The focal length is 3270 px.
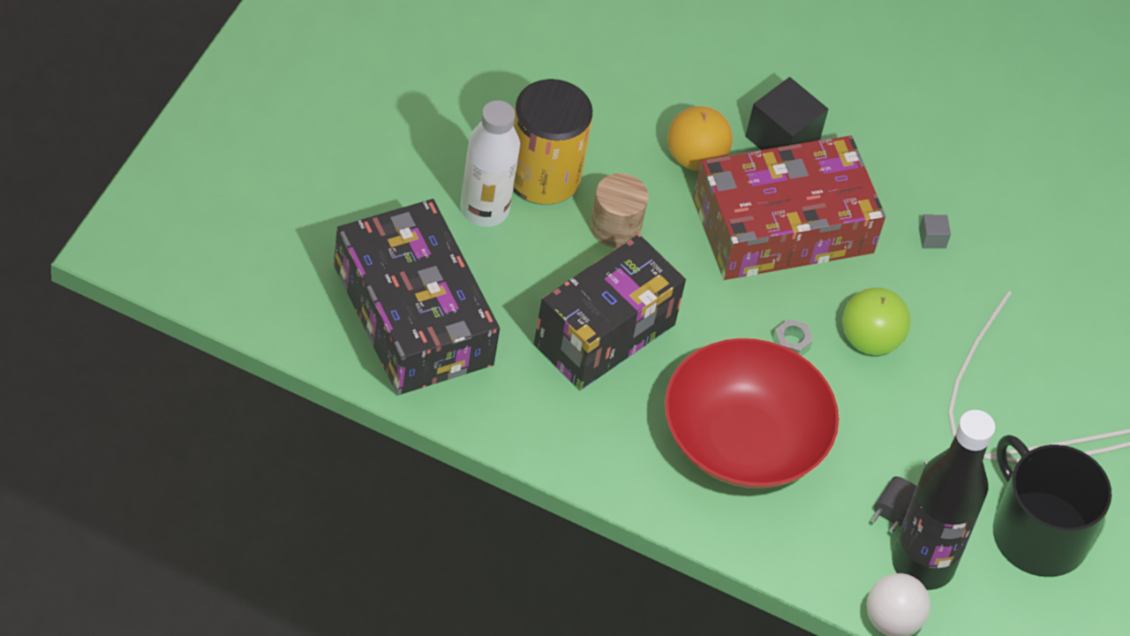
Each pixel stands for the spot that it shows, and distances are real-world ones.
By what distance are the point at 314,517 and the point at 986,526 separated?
0.953 meters

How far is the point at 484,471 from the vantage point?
300.2 centimetres

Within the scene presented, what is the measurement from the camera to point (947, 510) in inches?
112.37

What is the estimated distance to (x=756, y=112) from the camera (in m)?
3.205

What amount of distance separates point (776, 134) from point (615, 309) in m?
0.302

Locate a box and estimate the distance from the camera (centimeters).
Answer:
(416, 296), 301.2 centimeters

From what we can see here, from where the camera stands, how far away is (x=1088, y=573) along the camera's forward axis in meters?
2.995

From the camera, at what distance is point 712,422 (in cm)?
304.0

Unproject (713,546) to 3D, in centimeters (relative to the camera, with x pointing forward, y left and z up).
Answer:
(296.8, -13.5, -20.7)

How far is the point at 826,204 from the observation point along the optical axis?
3126 millimetres

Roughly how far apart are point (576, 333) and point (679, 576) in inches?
30.17

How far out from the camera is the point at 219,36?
3243 mm

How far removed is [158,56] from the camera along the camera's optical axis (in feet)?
13.255

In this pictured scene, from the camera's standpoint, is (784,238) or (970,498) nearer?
(970,498)

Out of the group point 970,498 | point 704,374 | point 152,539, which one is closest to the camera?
point 970,498

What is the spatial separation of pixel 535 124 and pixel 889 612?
0.575 meters

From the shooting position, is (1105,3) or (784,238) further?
(1105,3)

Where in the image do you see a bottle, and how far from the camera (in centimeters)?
(491,166), 306.7 centimeters

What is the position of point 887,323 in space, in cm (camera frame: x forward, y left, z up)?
(306.4, -30.2, -0.5)
